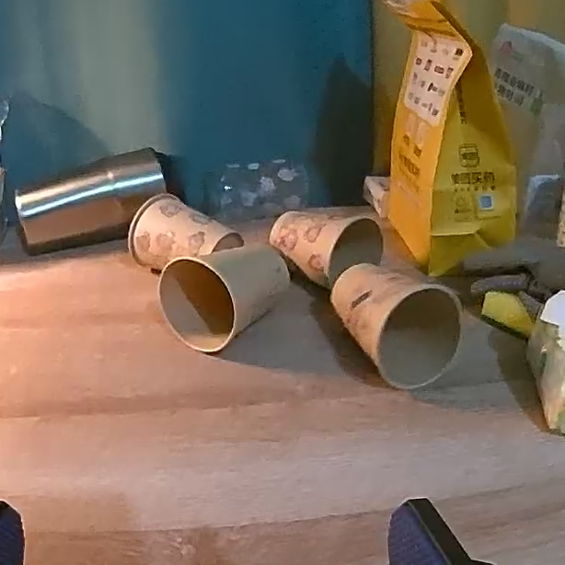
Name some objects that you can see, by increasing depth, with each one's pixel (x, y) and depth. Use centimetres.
paper cup: [409, 328], 38.0 cm
paper cup: [322, 246], 44.6 cm
paper cup: [207, 301], 44.7 cm
paper cup: [165, 229], 48.0 cm
stainless steel tumbler: [99, 201], 54.9 cm
clear plastic container: [240, 192], 59.4 cm

